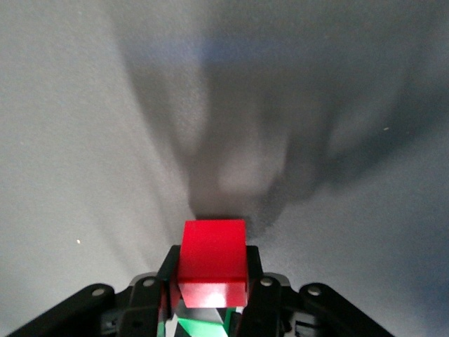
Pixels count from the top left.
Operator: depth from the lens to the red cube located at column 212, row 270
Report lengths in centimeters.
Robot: 13.0
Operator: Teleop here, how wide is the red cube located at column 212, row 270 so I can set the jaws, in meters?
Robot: 0.033
